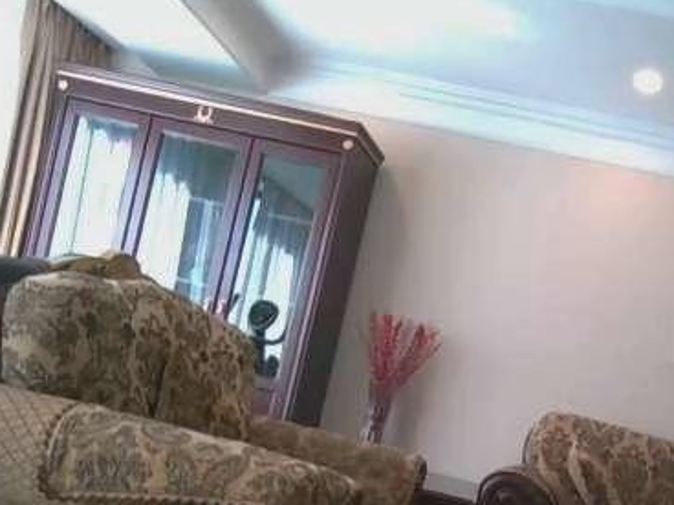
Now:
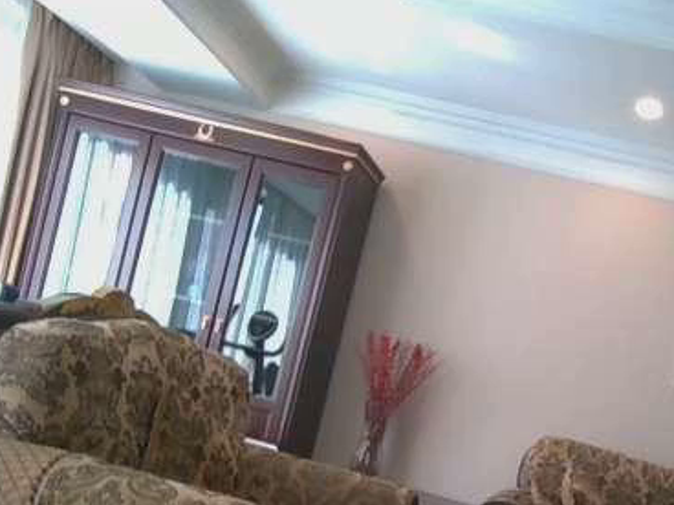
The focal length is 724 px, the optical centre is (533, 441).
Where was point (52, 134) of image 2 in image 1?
[51, 118]
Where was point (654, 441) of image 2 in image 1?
[659, 417]
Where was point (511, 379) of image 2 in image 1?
[515, 357]
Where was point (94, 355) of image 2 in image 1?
[103, 309]
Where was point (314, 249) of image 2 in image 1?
[314, 234]
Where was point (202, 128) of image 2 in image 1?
[201, 110]
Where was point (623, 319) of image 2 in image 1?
[625, 295]
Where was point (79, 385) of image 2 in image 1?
[90, 337]
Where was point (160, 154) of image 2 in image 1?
[159, 137]
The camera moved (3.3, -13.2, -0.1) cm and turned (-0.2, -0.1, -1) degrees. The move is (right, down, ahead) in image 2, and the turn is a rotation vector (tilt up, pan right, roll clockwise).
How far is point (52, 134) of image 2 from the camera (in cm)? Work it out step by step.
In image 1: (51, 118)
Lens distortion: small
Without the rotation = (51, 118) rotated by (0.2, 0.1, 1) degrees = (58, 107)
Parallax in y = 107 - 134 = -27 px
Pixels from centre = 107 - 441 = -334 px
Depth = (focal length · move down - pixels from centre · move ahead) / parallax = (724 · (-13.2) - (-334) · (-0.1)) / (-27) = (-9556.8 - 33.4) / (-27) = -9590.2 / (-27) = 355.2 cm
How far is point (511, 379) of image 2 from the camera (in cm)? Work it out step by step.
In image 1: (515, 357)
Lens distortion: small
Without the rotation = (515, 357) rotated by (0.2, 0.1, 1) degrees = (518, 354)
Parallax in y = 354 - 379 = -25 px
Pixels from centre = 354 - 441 = -87 px
Depth = (focal length · move down - pixels from centre · move ahead) / parallax = (724 · (-13.2) - (-87) · (-0.1)) / (-25) = (-9556.8 - 8.7) / (-25) = -9565.5 / (-25) = 382.6 cm
